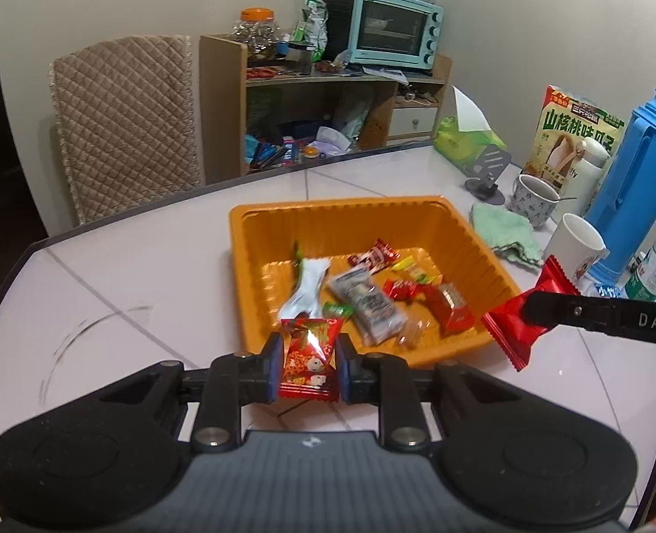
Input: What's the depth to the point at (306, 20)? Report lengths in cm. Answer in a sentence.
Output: Relative to the camera, the point at (306, 20) sits at a depth of 100.9 cm.
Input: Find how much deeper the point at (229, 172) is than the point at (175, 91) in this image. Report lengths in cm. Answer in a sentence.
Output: The distance from the camera to the point at (229, 172) minus the distance to the point at (175, 91) comes out to 24.8 cm.
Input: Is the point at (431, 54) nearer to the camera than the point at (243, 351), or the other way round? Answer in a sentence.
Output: Between the point at (243, 351) and the point at (431, 54), the one that comes first in depth is the point at (243, 351).
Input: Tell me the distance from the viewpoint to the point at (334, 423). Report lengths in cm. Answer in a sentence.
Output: In this image, the depth of the point at (334, 423) is roughly 26.6 cm.
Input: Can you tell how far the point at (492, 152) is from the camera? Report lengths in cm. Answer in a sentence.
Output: The camera is separated from the point at (492, 152) by 55.5 cm.
